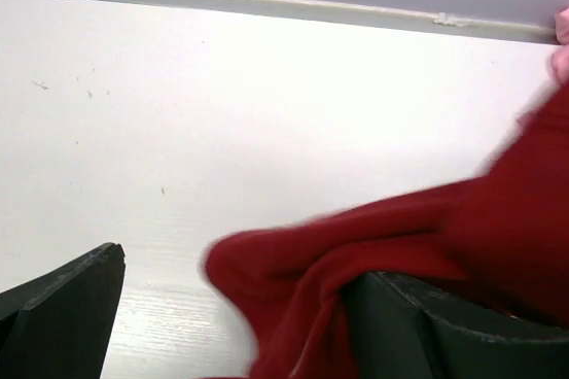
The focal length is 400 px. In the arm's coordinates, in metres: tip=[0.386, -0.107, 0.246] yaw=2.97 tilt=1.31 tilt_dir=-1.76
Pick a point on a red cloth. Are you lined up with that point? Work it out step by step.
Red cloth: at (491, 235)
Spot straight below the gripper: (226, 331)
Gap right in the image: about 0.073 m
Gap up in the image: about -0.008 m (as if seen from straight overhead; perspective puts the point's pixel above the landing spot)
Image right, in the arm's axes = (cos(yaw), sin(yaw)) = (cos(2.97), sin(2.97)) = (-0.985, 0.171)
Image up, in the arm's axes = (-sin(yaw), cos(yaw)) = (-0.171, -0.985)
Move = gap right * image right + gap up * image up = 0.073 * (-0.985, 0.171) + (-0.008) * (-0.171, -0.985) = (-0.071, 0.020) m
Target = tip + move = (0.386, -0.107) + (-0.071, 0.020) = (0.315, -0.087) m
Length of the move = sqrt((-0.071)^2 + 0.020^2) = 0.074 m
Lined up (within 0.02 m)? 0.074 >= 0.02, so no
